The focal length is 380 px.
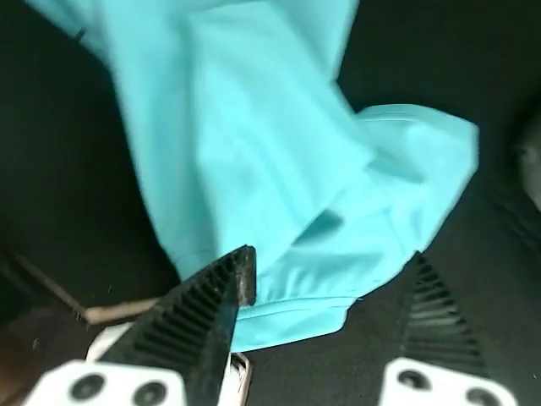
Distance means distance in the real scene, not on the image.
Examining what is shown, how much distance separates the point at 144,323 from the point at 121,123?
0.596 ft

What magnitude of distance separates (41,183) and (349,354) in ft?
0.793

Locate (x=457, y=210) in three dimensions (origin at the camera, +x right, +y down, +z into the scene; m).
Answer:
(0.136, 0.009, 0.275)

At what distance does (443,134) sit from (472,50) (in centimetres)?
7.1

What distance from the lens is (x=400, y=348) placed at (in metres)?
0.085

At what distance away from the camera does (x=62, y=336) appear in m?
0.259

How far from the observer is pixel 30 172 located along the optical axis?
0.801ft

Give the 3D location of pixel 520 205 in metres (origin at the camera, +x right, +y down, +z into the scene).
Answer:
(0.183, 0.005, 0.278)

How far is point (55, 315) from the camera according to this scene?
0.257 metres

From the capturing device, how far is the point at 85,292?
0.847 feet

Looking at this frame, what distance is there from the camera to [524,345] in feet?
0.969

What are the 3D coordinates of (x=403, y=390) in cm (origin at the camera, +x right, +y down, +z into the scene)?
(2.6, 3.6, 7.3)

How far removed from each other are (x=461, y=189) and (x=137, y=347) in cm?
25.1

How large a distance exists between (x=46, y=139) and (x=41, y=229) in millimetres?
58

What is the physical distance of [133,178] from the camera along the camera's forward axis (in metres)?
0.251

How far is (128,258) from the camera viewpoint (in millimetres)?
258

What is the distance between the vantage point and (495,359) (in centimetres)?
8.3

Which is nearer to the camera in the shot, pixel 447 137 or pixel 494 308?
pixel 447 137

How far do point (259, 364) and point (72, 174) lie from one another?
7.22 inches
